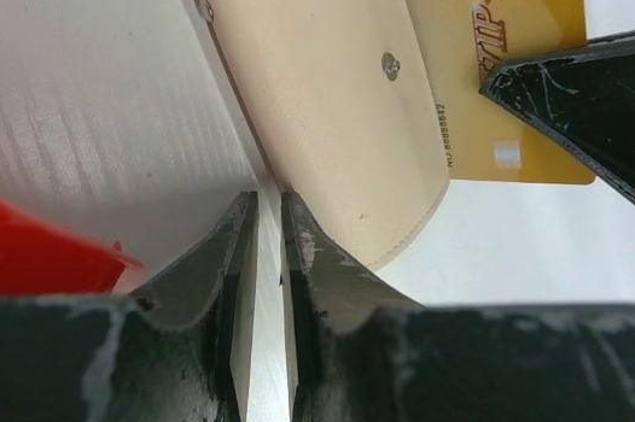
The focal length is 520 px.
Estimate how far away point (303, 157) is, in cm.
14.8
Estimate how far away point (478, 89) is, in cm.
17.5
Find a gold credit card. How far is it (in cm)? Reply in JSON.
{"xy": [502, 5], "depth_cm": 16.2}
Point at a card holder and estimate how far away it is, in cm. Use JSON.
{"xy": [321, 64], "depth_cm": 15.1}
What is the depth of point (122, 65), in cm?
13.0
